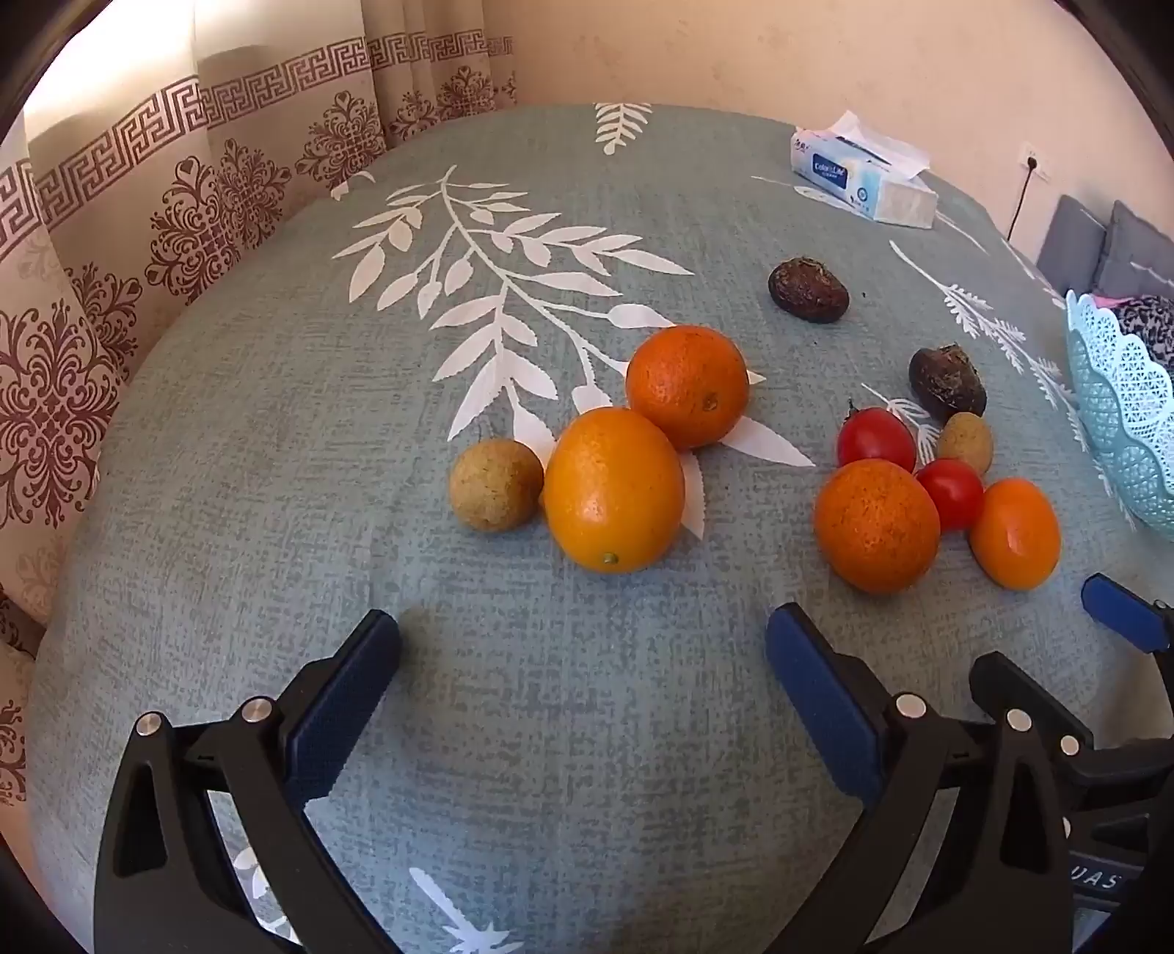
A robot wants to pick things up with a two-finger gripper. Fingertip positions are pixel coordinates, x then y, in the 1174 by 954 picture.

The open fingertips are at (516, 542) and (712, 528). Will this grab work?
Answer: Yes

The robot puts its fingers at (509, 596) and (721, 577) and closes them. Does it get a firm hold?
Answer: No

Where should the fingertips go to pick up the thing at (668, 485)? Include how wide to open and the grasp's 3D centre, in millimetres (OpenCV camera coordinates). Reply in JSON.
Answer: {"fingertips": [[519, 531], [706, 510]], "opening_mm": 51, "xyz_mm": [9, 10, 120]}

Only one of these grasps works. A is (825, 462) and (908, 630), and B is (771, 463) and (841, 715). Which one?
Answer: A

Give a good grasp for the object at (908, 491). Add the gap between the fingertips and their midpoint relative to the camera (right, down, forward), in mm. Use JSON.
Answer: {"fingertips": [[822, 462], [900, 635]], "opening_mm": 59, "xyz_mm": [81, 17, 112]}

